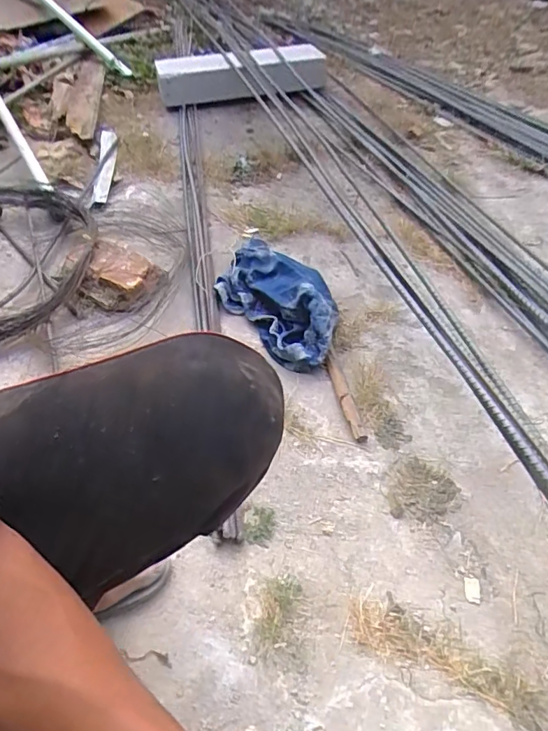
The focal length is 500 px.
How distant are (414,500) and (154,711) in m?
0.46

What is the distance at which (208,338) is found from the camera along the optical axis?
35.0cm

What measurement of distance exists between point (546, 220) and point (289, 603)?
41.47 inches

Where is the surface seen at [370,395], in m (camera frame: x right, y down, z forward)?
(0.156, 0.048, 0.803)

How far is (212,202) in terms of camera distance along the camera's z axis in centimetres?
136.8

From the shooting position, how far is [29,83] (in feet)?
7.69

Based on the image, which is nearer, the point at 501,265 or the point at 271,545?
the point at 271,545

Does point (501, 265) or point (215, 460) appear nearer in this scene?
point (215, 460)

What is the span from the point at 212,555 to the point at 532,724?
0.37 m

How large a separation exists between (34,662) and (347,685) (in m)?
0.36

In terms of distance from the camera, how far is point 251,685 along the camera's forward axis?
1.696ft

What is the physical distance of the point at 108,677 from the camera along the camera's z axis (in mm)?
288

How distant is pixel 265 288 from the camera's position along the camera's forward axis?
3.069 feet

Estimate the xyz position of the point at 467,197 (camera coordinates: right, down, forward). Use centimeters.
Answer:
(50.8, -44.0, 130.6)

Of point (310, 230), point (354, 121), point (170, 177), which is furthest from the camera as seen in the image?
point (354, 121)

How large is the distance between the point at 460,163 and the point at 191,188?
2.541 feet

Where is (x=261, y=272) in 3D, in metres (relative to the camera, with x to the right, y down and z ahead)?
(-0.025, -0.184, 0.983)

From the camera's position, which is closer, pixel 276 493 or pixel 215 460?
pixel 215 460

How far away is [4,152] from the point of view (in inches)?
67.18

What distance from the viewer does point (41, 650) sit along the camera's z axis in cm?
27.6

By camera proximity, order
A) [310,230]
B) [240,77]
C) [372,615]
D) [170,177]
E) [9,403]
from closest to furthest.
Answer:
[9,403], [372,615], [310,230], [170,177], [240,77]

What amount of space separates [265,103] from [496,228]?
99.6 centimetres

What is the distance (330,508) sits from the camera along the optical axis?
664 mm
